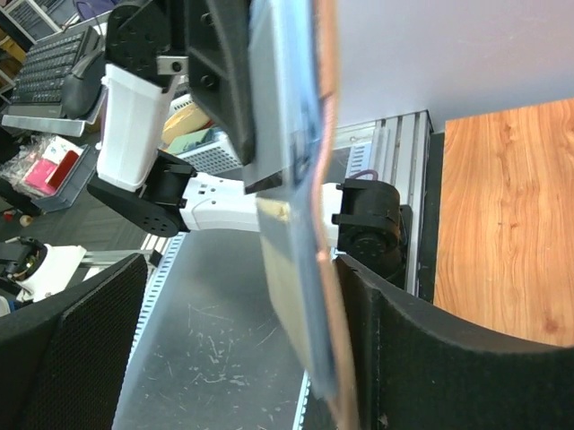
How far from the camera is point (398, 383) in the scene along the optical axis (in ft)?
0.284

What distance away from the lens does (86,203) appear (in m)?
2.997

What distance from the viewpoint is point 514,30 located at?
0.553 m

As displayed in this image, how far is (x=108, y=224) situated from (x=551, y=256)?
2664mm

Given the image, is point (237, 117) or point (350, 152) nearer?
point (237, 117)

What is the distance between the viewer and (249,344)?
0.564 meters

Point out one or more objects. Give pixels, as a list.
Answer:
- cards (296,260)

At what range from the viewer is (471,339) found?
0.237 ft

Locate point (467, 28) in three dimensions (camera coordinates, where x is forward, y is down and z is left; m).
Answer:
(0.565, -0.266, -0.256)

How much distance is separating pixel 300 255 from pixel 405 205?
51.2 cm

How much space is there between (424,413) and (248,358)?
510 millimetres

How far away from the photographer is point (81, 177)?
3.261 meters

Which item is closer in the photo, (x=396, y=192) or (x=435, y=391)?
(x=435, y=391)

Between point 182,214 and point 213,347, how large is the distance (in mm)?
240

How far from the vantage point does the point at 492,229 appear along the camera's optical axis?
20.08 inches

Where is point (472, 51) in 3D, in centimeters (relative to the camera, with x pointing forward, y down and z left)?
(59.0, -24.3, -27.3)

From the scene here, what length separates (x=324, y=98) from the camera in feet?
0.318

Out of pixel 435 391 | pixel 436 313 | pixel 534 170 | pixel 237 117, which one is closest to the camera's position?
pixel 435 391
